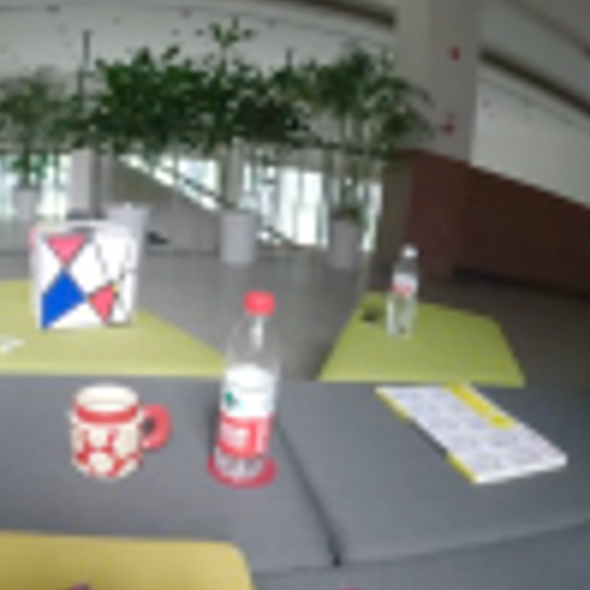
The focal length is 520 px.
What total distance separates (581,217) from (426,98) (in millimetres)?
2739

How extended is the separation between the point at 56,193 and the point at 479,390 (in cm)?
615.7

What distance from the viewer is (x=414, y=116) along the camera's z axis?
162.04 inches

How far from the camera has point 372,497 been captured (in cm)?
62.3

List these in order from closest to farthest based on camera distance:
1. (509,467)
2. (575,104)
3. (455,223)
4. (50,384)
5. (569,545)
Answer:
(569,545) → (509,467) → (50,384) → (455,223) → (575,104)

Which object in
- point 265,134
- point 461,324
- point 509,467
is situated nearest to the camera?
point 509,467

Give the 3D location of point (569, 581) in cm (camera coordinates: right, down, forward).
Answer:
(34.5, 31.2, 48.8)

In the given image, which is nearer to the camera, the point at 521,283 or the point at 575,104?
the point at 521,283

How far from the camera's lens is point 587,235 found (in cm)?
556.0

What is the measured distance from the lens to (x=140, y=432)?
58.8 cm

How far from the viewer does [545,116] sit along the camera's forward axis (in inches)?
320.55

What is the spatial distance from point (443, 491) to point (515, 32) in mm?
6012

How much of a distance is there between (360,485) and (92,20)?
7.638 meters

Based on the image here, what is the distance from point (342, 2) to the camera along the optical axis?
5570 mm

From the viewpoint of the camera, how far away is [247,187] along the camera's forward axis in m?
6.227

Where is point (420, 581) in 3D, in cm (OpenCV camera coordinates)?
(14.1, 28.8, 47.5)

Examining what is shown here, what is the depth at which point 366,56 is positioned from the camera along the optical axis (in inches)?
151.83

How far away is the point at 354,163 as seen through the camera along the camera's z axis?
491.3 centimetres

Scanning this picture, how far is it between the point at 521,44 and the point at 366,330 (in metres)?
5.792

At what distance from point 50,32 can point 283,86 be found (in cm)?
491.6

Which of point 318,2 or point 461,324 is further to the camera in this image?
point 318,2

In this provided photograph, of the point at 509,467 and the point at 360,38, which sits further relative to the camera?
the point at 360,38

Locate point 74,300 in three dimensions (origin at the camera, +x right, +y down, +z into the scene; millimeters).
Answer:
(-463, 1, 1041)
